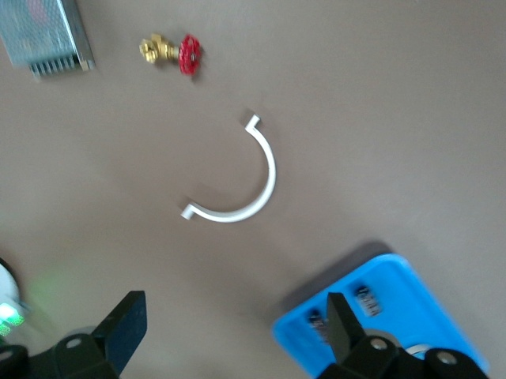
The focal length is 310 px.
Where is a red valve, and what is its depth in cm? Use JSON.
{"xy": [190, 54], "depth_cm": 41.6}
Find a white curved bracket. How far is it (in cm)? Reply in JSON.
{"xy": [243, 213], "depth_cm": 48.8}
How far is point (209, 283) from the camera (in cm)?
55.5
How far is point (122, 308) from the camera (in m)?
0.13
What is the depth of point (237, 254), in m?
0.54
